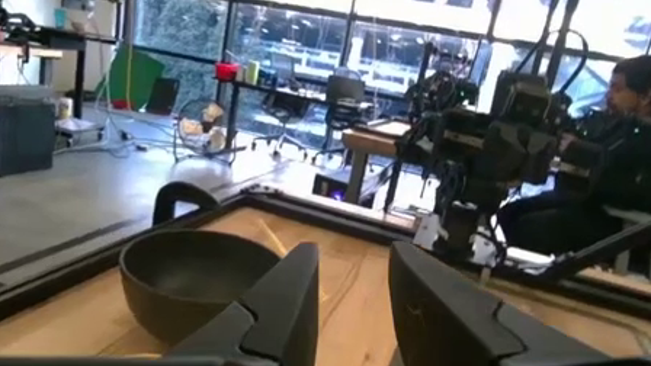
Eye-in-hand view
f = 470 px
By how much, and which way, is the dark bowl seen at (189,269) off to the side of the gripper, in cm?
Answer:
Looks like 14.4 centimetres to the left.
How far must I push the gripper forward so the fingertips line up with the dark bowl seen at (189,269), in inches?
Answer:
13.6 inches.
